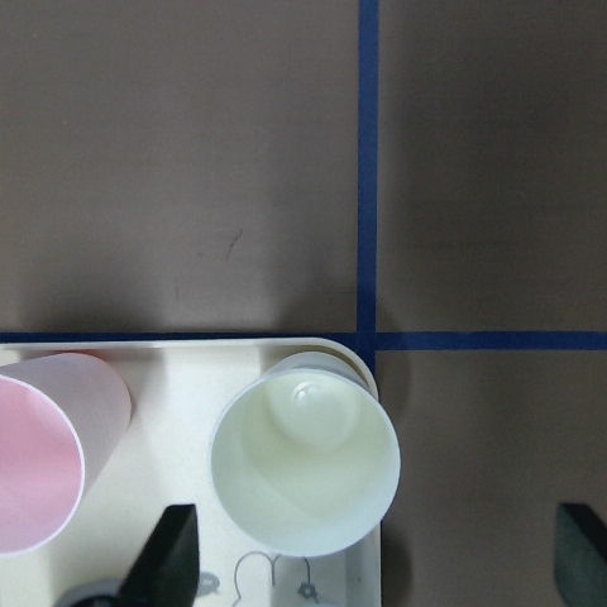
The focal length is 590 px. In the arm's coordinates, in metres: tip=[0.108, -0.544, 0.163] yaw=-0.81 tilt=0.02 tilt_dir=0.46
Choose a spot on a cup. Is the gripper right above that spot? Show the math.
Cup: pixel (25, 433)
Spot straight below the gripper: (362, 391)
Offset right in the picture ≈ -0.169 m
Offset up in the picture ≈ -0.015 m
Picture right, in the arm's axes = (cos(yaw), sin(yaw)) = (cos(-0.81), sin(-0.81)) = (0.689, -0.724)
Picture up, in the arm's axes = (-sin(yaw), cos(yaw)) = (0.724, 0.689)
Move = offset right × picture right + offset up × picture up = -0.169 × (0.689, -0.724) + (-0.015) × (0.724, 0.689) = (-0.127, 0.112) m
Target = tip + move = (0.108, -0.544) + (-0.127, 0.112) = (-0.019, -0.432) m
Length of the move = √((-0.127)² + 0.112²) = 0.169 m
Lined up (within 0.02 m)? 0.169 ≥ 0.02, so no
